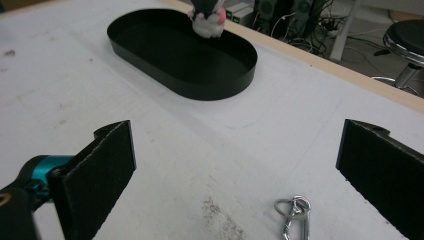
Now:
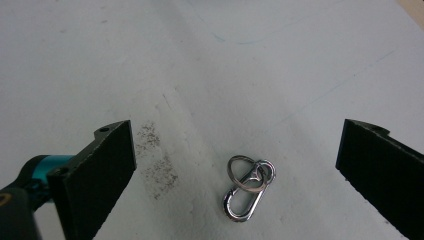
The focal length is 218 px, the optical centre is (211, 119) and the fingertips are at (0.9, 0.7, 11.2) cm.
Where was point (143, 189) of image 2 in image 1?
out of view
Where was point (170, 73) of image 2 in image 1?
[208, 159]
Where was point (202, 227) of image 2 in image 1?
out of view
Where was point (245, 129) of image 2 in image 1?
[274, 180]
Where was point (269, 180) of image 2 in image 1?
[308, 208]
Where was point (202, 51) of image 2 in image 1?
[223, 139]
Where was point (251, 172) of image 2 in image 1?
[293, 207]
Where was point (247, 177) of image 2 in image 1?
[291, 213]
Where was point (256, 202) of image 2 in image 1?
[307, 228]
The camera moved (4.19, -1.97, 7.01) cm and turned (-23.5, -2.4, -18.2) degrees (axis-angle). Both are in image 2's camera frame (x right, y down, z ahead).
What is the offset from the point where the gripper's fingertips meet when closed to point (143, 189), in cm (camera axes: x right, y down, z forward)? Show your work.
Match in image 1: out of view, so can't triangulate
Depth ~ 14.9 cm
Right of the camera = (x - centre x) * depth / focal length = (143 - 211) * 14.9 / 218 = -4.6 cm
Down from the camera = (y - centre y) * depth / focal length = (189 - 119) * 14.9 / 218 = 4.8 cm
From the fingertips = (right, down, depth) - fingertips = (-4.6, 4.8, 14.9) - (0.9, 0.7, 11.2) = (-5.5, 4.1, 3.7) cm
Between the fingers? no
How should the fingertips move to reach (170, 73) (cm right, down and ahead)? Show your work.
Match in image 1: (208, 159)
Lens distortion: small
With the camera's turn undone = (208, 159) rotated by (23.5, 2.4, 18.2) degrees = (219, 68)
Disparity in x = 219 - 170 = 49 px
Pixels from centre = 219 - 211 = 8 px
Depth = (focal length * move right - pixels from centre * move ahead) / disparity = (218 * 4.19 - 8 * 7.01) / 49 = (913.42 - 56.08) / 49 = 857.34 / 49 = 17.5 cm
Right of the camera = (x - centre x) * depth / focal length = (170 - 211) * 17.5 / 218 = -3.3 cm
Down from the camera = (y - centre y) * depth / focal length = (73 - 119) * 17.5 / 218 = -3.7 cm
From the fingertips = (right, down, depth) - fingertips = (-3.3, -3.7, 17.5) - (0.9, 0.7, 11.2) = (-4.2, -4.4, 6.3) cm
Between the fingers? no
